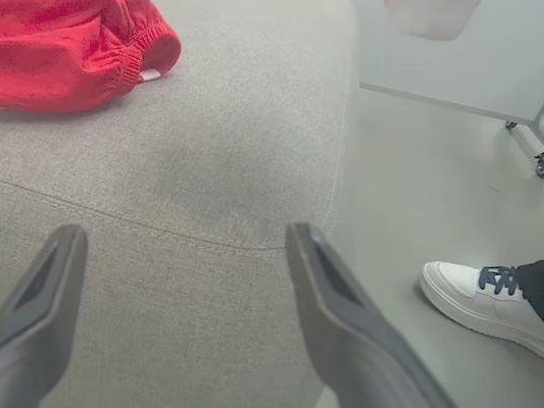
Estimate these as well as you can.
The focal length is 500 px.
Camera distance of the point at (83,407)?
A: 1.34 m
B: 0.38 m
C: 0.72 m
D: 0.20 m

B

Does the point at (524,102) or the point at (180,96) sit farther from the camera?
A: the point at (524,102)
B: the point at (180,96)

A

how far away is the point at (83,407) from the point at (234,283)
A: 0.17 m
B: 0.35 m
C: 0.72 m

A

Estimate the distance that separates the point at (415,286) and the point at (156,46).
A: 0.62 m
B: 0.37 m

A

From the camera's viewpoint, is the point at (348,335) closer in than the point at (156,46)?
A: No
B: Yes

B

